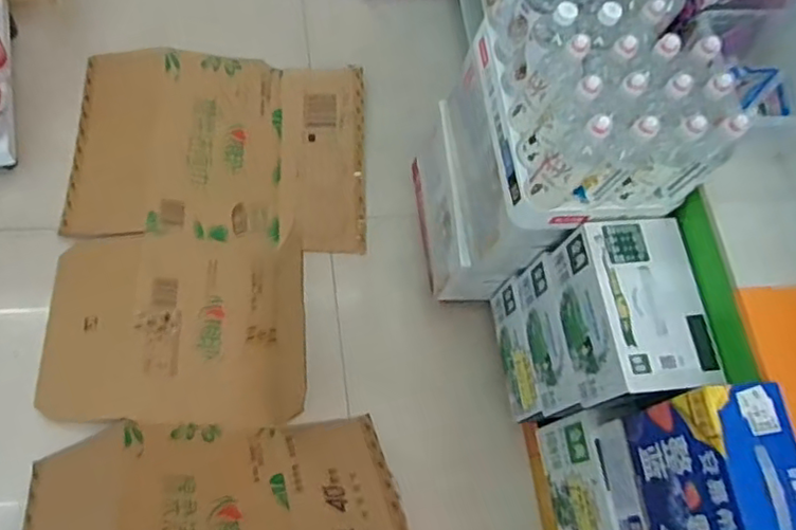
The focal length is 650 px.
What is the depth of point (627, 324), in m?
1.00
